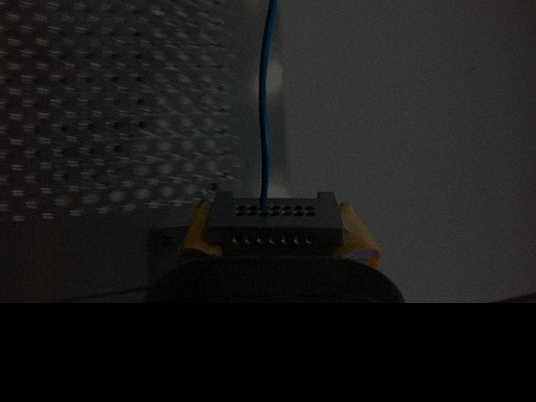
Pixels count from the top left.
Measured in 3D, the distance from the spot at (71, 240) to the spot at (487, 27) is 48 cm.
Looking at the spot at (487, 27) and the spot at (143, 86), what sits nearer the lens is the spot at (143, 86).
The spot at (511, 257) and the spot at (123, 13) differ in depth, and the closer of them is the spot at (123, 13).
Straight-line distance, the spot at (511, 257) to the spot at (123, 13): 47 cm.
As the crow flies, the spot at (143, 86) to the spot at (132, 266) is 15 cm.
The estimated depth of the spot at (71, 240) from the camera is 31 cm.
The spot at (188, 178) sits 33 cm from the camera.
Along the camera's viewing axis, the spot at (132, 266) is 32 cm out.
